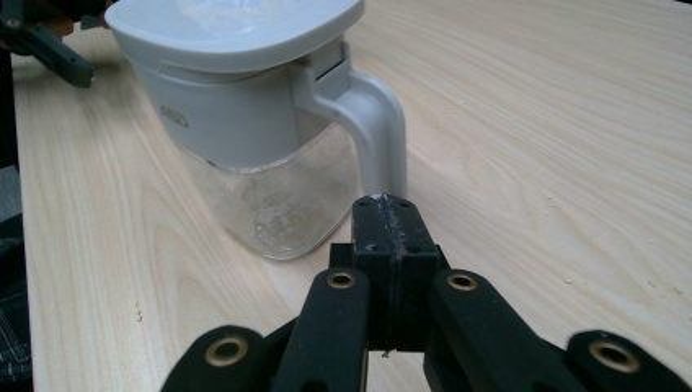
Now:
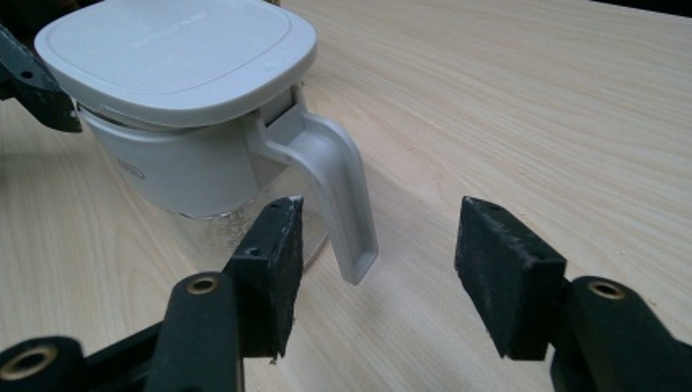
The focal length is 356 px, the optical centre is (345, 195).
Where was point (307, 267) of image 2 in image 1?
[331, 234]
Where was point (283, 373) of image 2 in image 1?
hidden
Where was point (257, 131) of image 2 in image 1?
[305, 83]
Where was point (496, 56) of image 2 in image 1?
[529, 41]
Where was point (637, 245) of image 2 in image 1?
[665, 235]
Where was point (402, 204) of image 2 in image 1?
[427, 180]
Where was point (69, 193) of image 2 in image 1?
[95, 148]
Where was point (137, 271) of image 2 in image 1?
[163, 227]
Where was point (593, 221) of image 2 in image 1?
[621, 209]
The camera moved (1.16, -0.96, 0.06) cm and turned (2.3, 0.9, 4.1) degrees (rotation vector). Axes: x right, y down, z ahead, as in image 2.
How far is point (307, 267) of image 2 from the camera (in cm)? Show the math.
Same point in image 1: (331, 234)
Lens distortion: small
Corrected for the turn = (331, 234) rotated by (-2.3, -0.9, -4.1) degrees = (329, 250)
Disparity in x = 329 − 307 = 22 px
Pixels from centre = 329 − 345 = -16 px
Depth = (focal length × move right − pixels from centre × move ahead) / disparity = (356 × 1.16 − (-16) × 0.06) / 22 = (412.96 − (-0.96)) / 22 = 413.92 / 22 = 18.8 cm
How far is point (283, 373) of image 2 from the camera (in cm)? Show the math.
Same point in image 1: hidden, so can't triangulate
Estimated depth ≈ 15.6 cm
